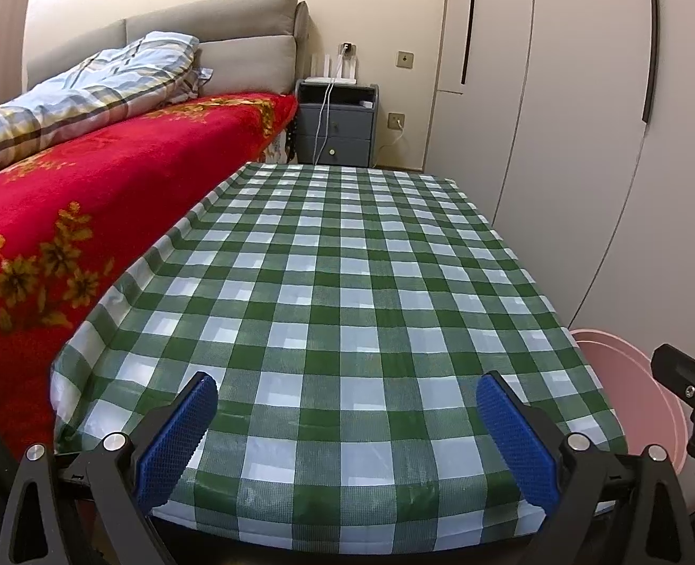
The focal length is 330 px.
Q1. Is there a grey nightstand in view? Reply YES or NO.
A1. YES.

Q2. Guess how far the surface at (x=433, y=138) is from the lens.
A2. 147.3 cm.

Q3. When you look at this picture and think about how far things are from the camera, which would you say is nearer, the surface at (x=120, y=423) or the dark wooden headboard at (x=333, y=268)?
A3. I can't answer that: there isn't a dark wooden headboard in the photo.

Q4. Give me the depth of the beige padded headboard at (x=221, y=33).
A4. 102.1 cm.

